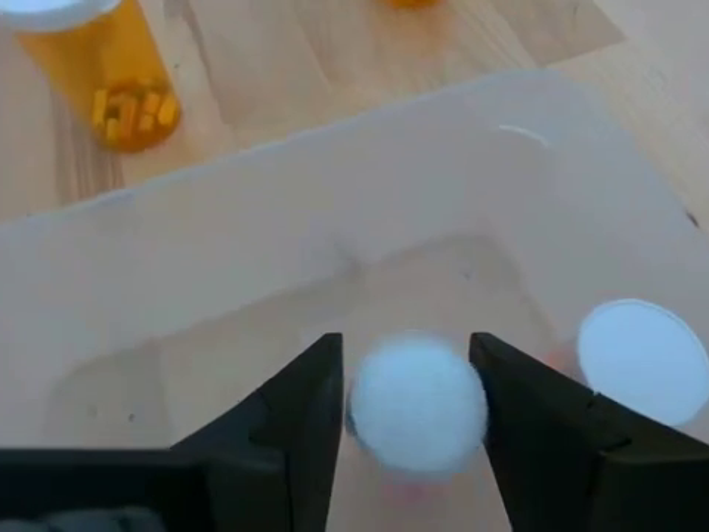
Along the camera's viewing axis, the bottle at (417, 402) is nine centimetres out.
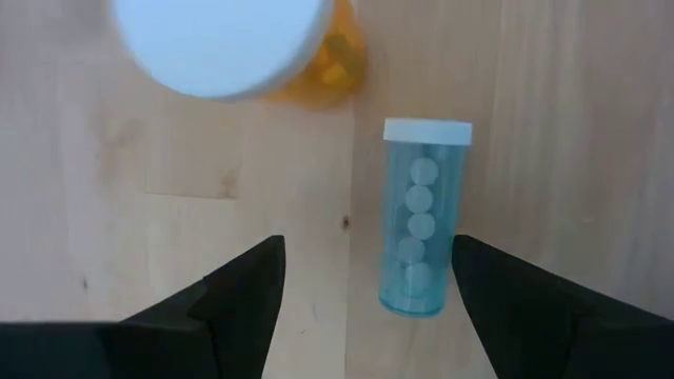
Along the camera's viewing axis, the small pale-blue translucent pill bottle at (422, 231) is ten centimetres out.
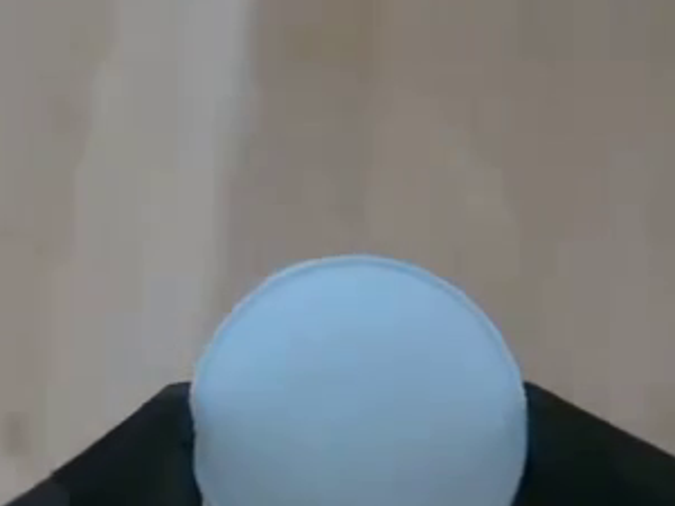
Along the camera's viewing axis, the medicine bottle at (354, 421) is nine centimetres out.
